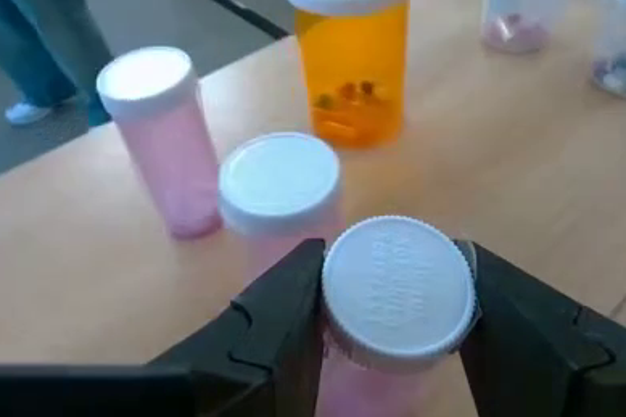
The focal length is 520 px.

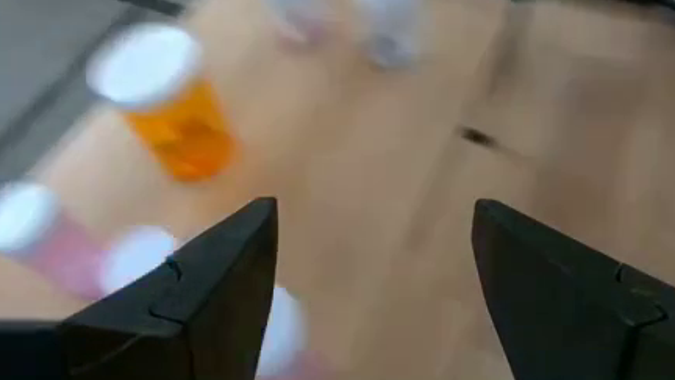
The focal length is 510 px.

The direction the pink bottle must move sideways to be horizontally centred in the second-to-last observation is right.
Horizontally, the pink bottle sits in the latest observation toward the left.
